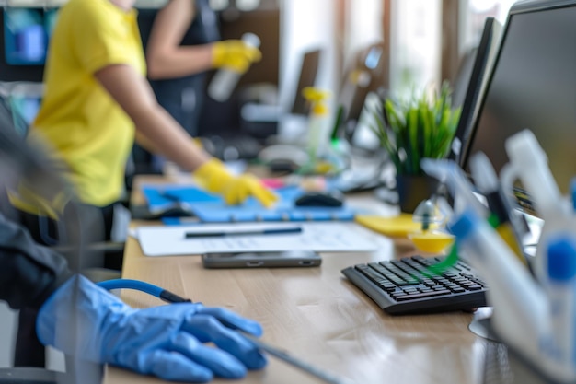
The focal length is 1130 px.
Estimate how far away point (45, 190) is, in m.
0.990
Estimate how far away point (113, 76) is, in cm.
229.2
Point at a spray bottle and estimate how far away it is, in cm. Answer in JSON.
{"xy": [507, 291], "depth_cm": 102.0}
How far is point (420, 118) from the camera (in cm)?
205.6
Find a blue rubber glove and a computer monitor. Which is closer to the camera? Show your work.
Blue rubber glove: at (148, 335), depth: about 124.0 cm
Computer monitor: at (472, 86), depth: about 185.8 cm
Compare the depths: 124.0 < 185.8
Answer: blue rubber glove
